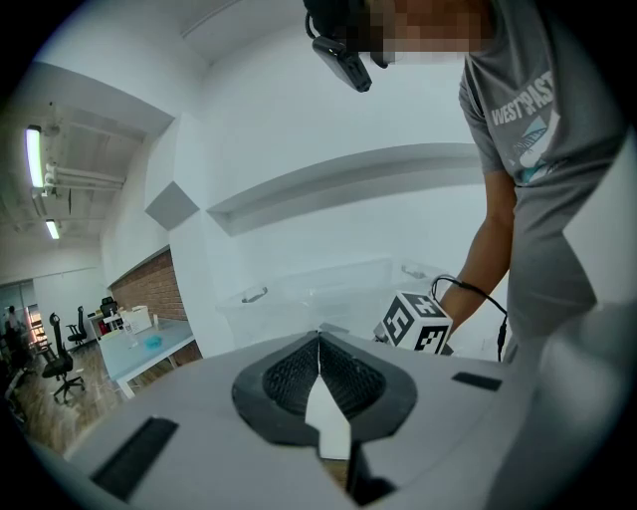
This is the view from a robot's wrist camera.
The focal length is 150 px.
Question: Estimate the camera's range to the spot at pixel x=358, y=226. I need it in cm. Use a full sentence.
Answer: Seen from the camera, the spot at pixel x=358, y=226 lies at a depth of 64.9cm.

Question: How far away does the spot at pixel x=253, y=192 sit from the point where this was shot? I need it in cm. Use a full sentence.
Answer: The camera sees the spot at pixel x=253, y=192 at a depth of 64.5cm.

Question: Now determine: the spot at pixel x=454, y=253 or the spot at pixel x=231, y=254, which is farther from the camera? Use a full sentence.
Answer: Measured from the camera, the farther of the spot at pixel x=454, y=253 and the spot at pixel x=231, y=254 is the spot at pixel x=231, y=254.

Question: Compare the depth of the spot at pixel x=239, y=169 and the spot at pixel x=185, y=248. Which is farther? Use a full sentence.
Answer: Out of the spot at pixel x=239, y=169 and the spot at pixel x=185, y=248, the one further from the camera is the spot at pixel x=185, y=248.

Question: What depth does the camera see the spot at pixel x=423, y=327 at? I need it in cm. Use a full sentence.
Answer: The range from the camera to the spot at pixel x=423, y=327 is 13.7cm.

